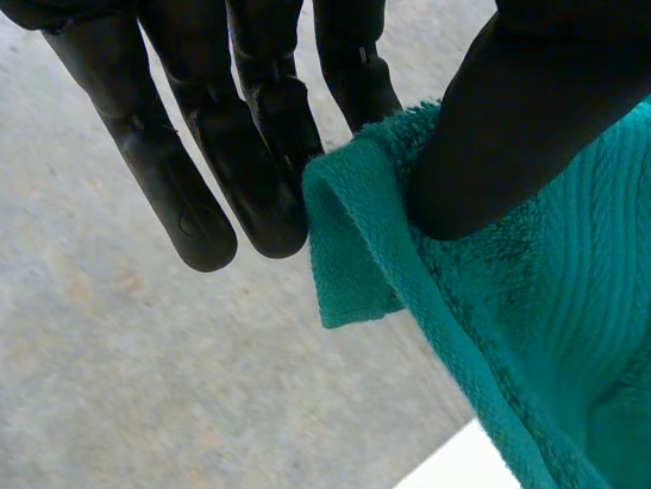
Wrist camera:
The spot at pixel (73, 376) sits 55.6 cm from the camera.
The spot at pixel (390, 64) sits 70.4 cm from the camera.
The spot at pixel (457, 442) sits 59.0 cm from the camera.
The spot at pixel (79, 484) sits 53.5 cm from the camera.
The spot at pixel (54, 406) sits 54.7 cm from the camera.
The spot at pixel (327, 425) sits 59.1 cm from the camera.
